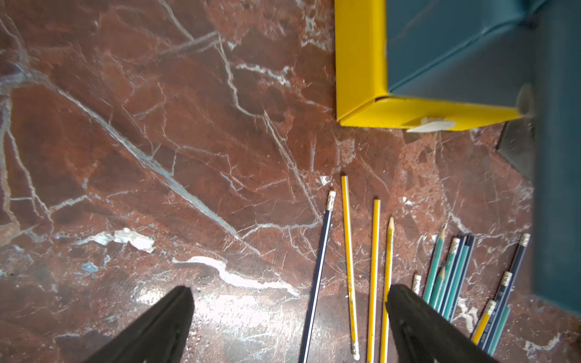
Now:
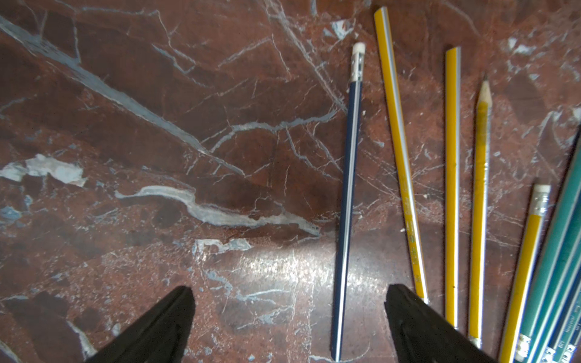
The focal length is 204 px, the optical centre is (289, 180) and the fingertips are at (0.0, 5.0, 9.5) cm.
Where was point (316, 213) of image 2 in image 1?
[299, 282]
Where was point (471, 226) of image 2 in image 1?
[383, 296]
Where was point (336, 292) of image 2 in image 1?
[305, 336]
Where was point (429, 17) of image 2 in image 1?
[367, 180]
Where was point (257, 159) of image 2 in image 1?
[269, 245]
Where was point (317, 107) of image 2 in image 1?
[307, 219]
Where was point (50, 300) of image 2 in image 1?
[97, 337]
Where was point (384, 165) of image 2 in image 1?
[339, 256]
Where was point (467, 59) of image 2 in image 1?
[384, 204]
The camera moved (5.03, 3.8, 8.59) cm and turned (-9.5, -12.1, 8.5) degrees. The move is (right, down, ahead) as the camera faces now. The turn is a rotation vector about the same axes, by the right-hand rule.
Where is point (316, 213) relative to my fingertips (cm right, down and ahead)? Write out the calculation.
Same point in image 1: (299, 282)
Lens distortion: small
Corrected for the turn = (299, 282) rotated by (9.5, 12.1, -8.5) degrees = (353, 240)
Disparity in x = 353 − 316 = 37 px
Pixels from centre = 353 − 289 = 64 px
Depth = (focal length × move right − pixels from centre × move ahead) ÷ disparity = (204 × 5.03 − 64 × 8.59) ÷ 37 = (1026.12 − 549.76) ÷ 37 = 476.36 ÷ 37 = 12.9 cm
Right of the camera = (x − centre x) × depth ÷ focal length = (316 − 289) × 12.9 ÷ 204 = 1.7 cm
Down from the camera = (y − centre y) × depth ÷ focal length = (213 − 180) × 12.9 ÷ 204 = 2.1 cm
From the fingertips = (right, down, depth) − fingertips = (1.7, 2.1, 12.9) − (0.0, 5.0, 9.5) = (1.7, -2.9, 3.4) cm
Between the fingers? no
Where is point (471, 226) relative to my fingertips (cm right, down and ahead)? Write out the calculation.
Same point in image 1: (383, 296)
Lens distortion: small
Corrected for the turn = (383, 296) rotated by (9.5, 12.1, -8.5) degrees = (447, 248)
Disparity in x = 447 − 471 = -24 px
Pixels from centre = 447 − 289 = 158 px
Depth = (focal length × move right − pixels from centre × move ahead) ÷ disparity = (204 × 5.03 − 158 × 8.59) ÷ (-24) = (1026.12 − 1357.22) ÷ (-24) = -331.1 ÷ (-24) = 13.8 cm
Right of the camera ≈ 12.4 cm
Down from the camera ≈ 2.9 cm
From the fingertips = (right, down, depth) − fingertips = (12.4, 2.9, 13.8) − (0.0, 5.0, 9.5) = (12.4, -2.1, 4.3) cm
Between the fingers? no
